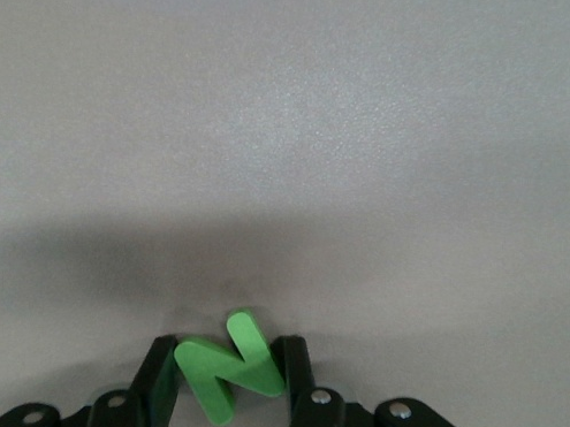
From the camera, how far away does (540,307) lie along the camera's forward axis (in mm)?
167

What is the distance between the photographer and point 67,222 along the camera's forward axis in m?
0.150

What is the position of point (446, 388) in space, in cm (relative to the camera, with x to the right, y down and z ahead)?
(5.8, 6.3, 16.7)

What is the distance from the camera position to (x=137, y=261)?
0.504ft

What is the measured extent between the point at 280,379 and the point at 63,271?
0.083m

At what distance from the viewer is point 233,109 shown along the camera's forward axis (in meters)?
0.152

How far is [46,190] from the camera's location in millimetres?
149

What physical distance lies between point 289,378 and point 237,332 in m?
0.026

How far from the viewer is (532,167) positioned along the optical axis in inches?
6.38

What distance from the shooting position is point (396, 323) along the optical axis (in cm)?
16.3

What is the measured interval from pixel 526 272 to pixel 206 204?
117 mm

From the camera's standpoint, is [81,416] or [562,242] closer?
[81,416]

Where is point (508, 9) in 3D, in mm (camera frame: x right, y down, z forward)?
(78, -71, 157)

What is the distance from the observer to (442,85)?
0.157 m

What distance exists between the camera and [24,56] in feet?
0.474

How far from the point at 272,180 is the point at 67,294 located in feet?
0.269

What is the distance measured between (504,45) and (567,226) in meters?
0.068

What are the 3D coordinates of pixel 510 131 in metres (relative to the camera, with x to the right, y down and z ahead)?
(0.080, -0.029, 0.160)

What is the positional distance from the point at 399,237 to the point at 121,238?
0.319ft

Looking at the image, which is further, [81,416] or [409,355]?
[409,355]
